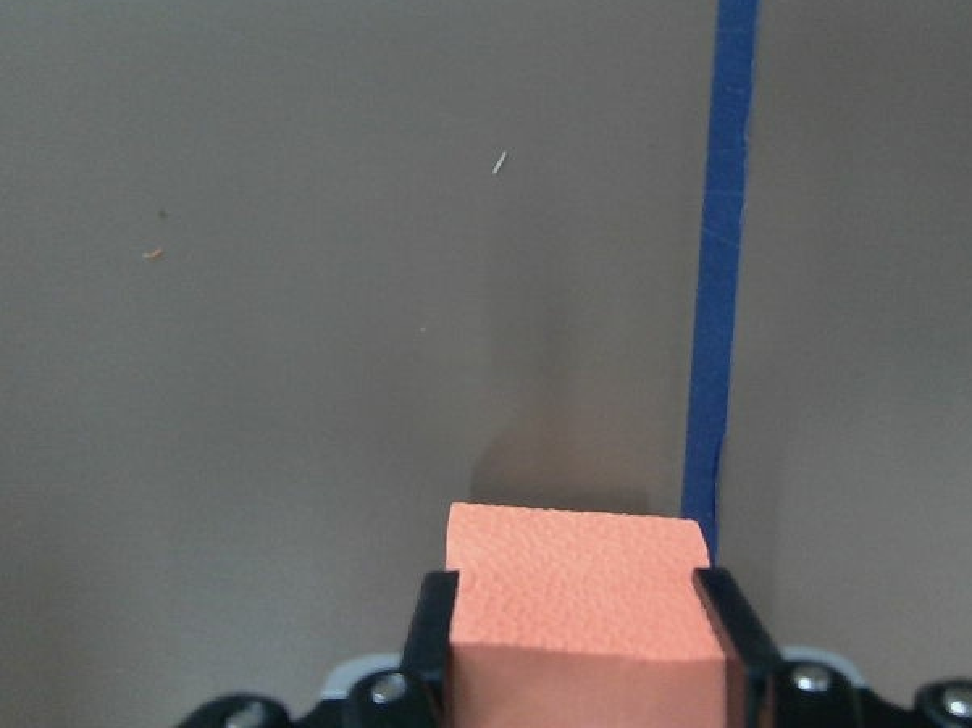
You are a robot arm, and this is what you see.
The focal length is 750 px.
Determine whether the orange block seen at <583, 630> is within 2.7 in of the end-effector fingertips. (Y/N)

Y

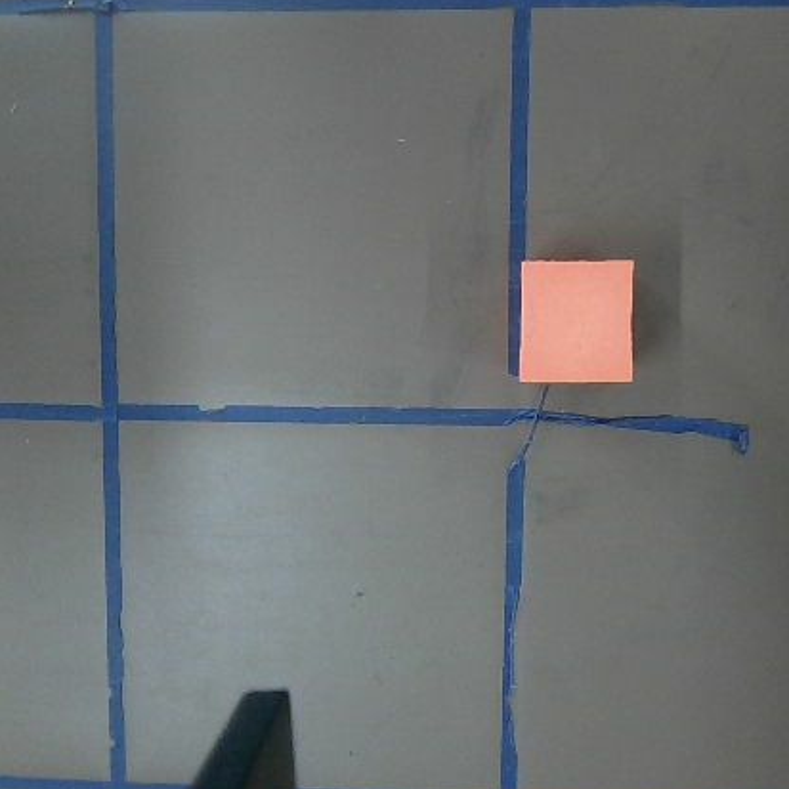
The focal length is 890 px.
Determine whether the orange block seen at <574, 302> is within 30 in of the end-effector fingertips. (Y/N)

Y

